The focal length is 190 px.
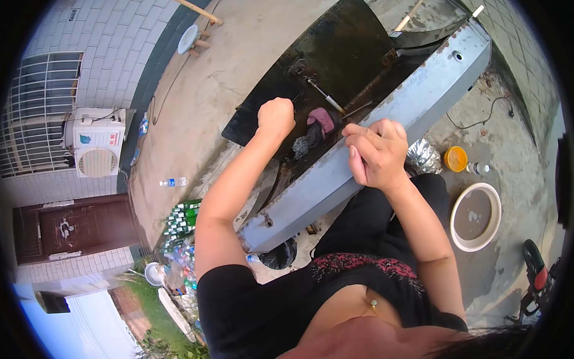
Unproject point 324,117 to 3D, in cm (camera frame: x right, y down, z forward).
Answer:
(11.8, -19.1, 55.5)

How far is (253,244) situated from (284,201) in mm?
144

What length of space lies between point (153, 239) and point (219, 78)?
91.63 inches

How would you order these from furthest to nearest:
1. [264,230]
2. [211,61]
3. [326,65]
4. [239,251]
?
[211,61], [326,65], [264,230], [239,251]

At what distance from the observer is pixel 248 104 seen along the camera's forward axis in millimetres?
513

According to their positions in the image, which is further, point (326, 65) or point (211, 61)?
point (211, 61)

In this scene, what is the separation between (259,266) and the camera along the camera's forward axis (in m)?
1.465

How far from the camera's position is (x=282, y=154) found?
0.720m

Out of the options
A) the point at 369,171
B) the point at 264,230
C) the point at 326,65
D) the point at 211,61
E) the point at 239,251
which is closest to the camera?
the point at 369,171

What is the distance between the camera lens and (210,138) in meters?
1.101

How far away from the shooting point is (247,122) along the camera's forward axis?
1.788 feet

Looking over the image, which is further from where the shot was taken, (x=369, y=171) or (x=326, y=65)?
(x=326, y=65)

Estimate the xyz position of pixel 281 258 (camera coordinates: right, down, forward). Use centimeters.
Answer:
(-3.3, 45.9, 103.4)

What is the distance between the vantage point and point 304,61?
17.59 inches

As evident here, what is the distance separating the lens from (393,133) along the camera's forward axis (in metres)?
0.214

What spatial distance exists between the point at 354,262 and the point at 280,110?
307 mm

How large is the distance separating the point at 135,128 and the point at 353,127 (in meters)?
2.823

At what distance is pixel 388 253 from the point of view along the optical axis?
41.6 centimetres

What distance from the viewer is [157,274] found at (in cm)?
220.4

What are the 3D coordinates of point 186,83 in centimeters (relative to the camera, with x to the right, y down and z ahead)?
(-84.5, -81.8, 127.4)

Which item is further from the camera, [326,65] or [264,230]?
[326,65]

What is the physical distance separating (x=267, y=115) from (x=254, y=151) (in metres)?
0.080

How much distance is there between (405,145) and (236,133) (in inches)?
18.62
